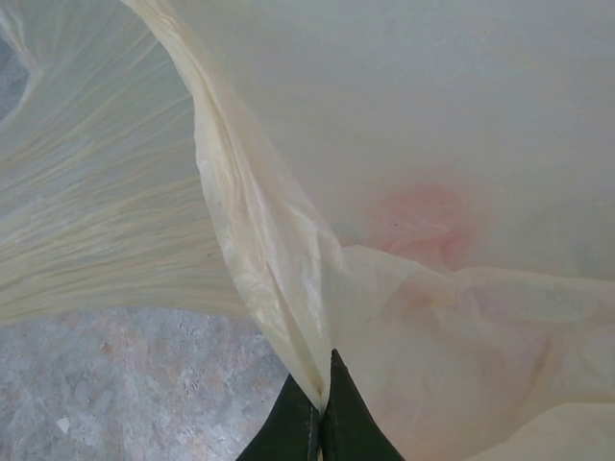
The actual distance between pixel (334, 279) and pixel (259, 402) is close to 85 millimetres.
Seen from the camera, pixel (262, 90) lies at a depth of 290 millimetres.
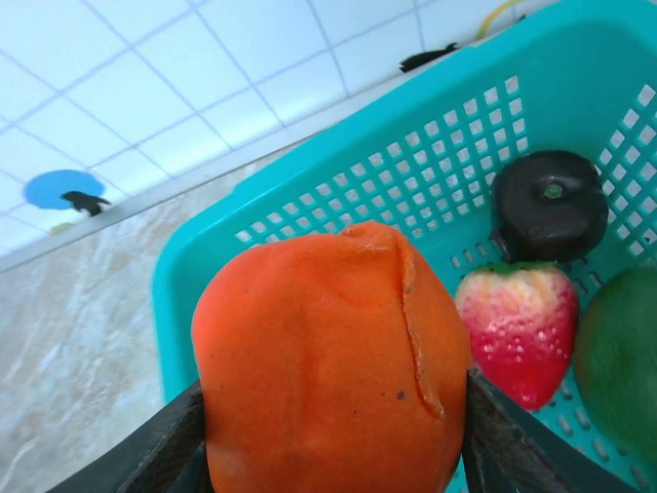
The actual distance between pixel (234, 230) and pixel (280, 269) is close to 145 millimetres.
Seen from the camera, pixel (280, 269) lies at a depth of 85 millimetres.
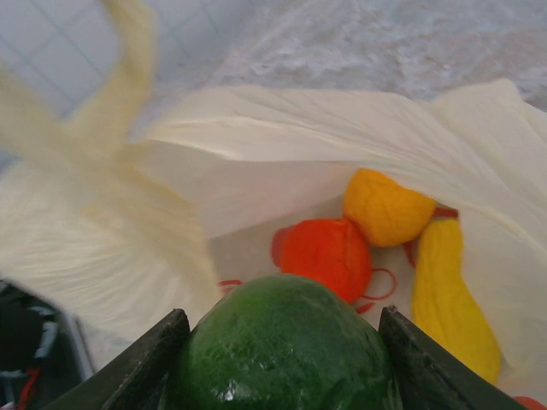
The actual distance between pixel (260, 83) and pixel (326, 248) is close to 303 millimetres.
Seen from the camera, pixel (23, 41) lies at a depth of 457 millimetres.
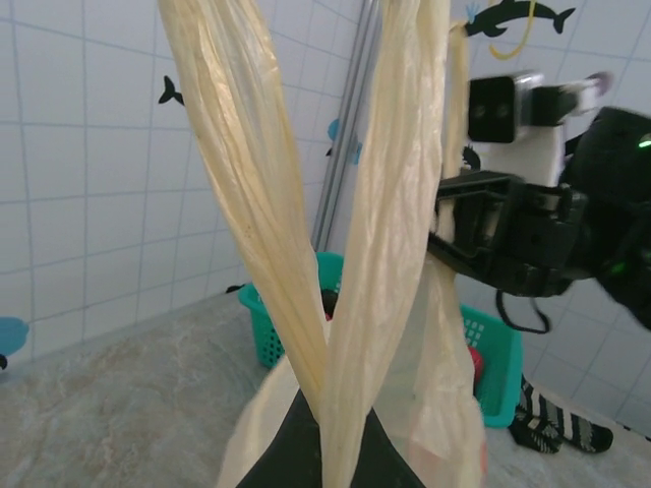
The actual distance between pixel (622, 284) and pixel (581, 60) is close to 515 millimetres.
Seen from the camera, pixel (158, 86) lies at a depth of 506 millimetres.
